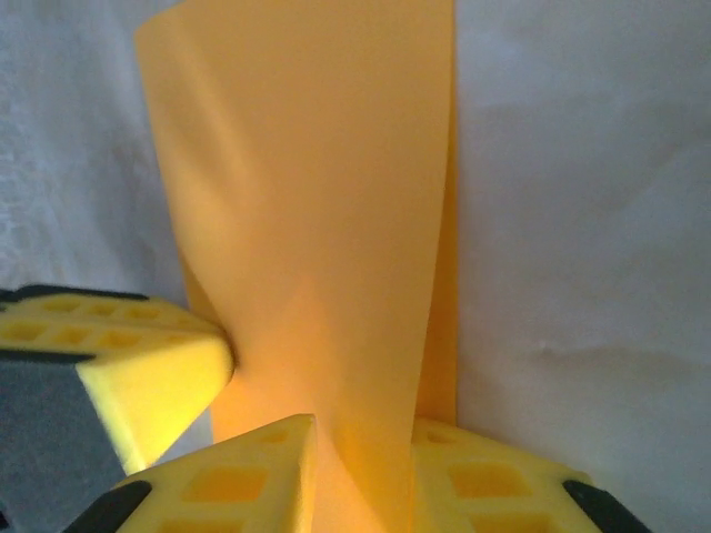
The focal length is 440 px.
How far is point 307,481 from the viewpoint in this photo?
0.08m

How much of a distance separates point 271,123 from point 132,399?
0.08 meters

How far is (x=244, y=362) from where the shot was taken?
0.435 ft

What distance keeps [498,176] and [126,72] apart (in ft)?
0.42

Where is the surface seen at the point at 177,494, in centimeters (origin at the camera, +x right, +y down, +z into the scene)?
(-2.5, 3.2, 6.1)

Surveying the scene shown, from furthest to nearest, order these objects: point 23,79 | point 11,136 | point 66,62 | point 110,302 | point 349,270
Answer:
point 11,136, point 23,79, point 66,62, point 110,302, point 349,270

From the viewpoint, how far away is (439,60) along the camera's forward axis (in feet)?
0.23

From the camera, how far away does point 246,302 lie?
0.12m

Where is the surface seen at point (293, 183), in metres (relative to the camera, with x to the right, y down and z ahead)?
(-0.014, -0.020, 0.100)

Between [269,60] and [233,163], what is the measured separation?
1.10 inches

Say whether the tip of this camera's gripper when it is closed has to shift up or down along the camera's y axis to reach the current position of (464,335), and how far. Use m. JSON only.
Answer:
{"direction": "up", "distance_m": 0.024}

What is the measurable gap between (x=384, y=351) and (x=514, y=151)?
0.158 feet

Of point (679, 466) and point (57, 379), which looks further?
point (57, 379)

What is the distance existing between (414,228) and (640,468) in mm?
52

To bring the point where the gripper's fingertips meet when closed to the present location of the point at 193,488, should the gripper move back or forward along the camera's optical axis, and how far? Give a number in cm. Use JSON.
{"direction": "back", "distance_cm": 2.9}

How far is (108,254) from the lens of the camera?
0.619ft

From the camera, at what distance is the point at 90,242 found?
0.655 ft

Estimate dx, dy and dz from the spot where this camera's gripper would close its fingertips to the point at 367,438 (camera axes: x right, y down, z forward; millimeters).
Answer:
(2, 4, 10)

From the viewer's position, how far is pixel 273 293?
0.12 meters

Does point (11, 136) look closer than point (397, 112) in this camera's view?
No

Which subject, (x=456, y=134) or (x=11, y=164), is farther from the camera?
(x=11, y=164)

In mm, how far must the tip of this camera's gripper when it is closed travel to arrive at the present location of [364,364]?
15

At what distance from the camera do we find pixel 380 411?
98mm

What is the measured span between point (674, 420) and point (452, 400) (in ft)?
0.12

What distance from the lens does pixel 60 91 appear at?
18.0cm

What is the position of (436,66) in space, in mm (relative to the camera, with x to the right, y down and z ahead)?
(13, -33, 71)

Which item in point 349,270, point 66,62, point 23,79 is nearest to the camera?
point 349,270
